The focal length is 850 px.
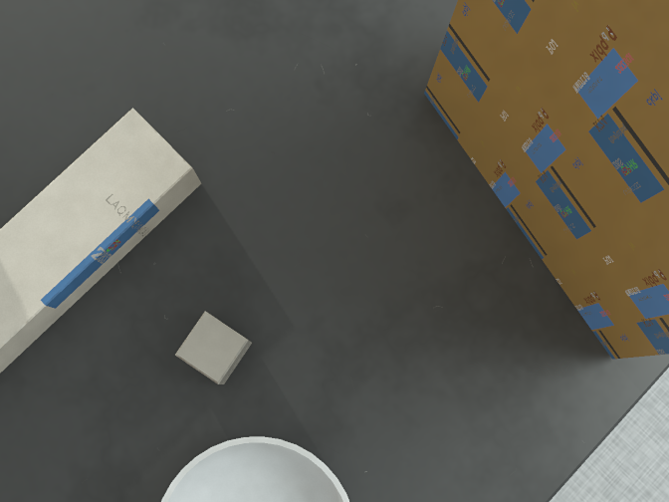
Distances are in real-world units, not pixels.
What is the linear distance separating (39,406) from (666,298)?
0.327 meters

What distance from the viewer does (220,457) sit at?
44.4 centimetres

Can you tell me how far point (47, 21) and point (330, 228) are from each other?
208 mm

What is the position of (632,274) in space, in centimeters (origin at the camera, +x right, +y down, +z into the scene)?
(13.4, 1.0, 38.2)

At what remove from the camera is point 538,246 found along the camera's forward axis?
0.475 meters

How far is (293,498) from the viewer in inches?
17.95

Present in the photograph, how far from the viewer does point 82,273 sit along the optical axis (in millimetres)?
443

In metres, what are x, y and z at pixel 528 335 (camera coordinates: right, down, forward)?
(0.108, 0.047, 0.476)

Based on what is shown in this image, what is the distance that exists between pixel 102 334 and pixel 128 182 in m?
0.088

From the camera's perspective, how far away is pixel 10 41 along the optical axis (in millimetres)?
498

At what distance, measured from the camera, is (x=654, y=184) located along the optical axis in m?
0.316

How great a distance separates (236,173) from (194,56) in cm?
7.5

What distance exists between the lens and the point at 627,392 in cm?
47.2

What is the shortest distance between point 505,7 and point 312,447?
0.253 metres

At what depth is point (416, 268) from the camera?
481mm

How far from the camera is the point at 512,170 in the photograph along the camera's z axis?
44.2 cm

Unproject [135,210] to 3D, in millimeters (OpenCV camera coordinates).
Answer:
(-105, -21, 446)
